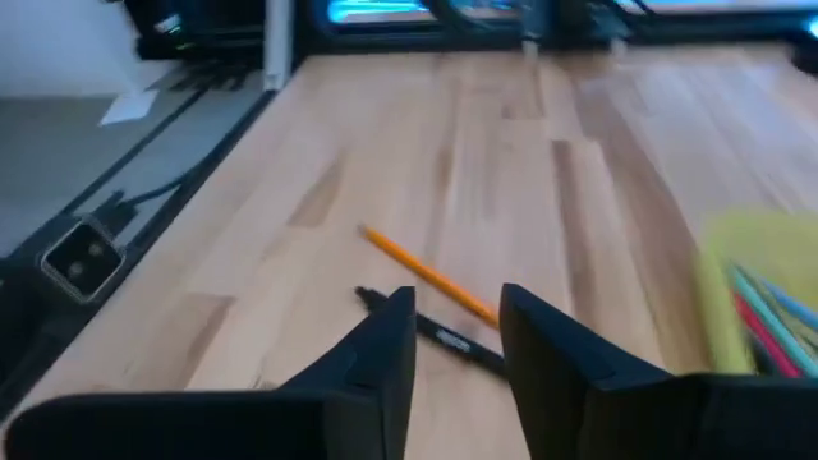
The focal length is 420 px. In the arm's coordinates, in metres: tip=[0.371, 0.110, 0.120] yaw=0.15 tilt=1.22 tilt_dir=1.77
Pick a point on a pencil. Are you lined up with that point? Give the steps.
Pencil: pixel (424, 272)
Going straight down, the gripper lands: below the image
Offset right in the image ≈ -0.020 m
Offset up in the image ≈ 0.122 m
Image right, in the arm's axes = (cos(yaw), sin(yaw)) = (cos(0.15), sin(0.15)) = (0.989, 0.149)
Image up, in the arm's axes = (-sin(yaw), cos(yaw)) = (-0.149, 0.989)
Move = offset right × image right + offset up × image up = -0.020 × (0.989, 0.149) + 0.122 × (-0.149, 0.989) = (-0.038, 0.118) m
Goal = tip + move = (0.371, 0.110) + (-0.038, 0.118) = (0.333, 0.228) m
Distance to move = √((-0.038)² + 0.118²) = 0.124 m
Lined up (within 0.02 m)? 0.124 ≥ 0.02, so no
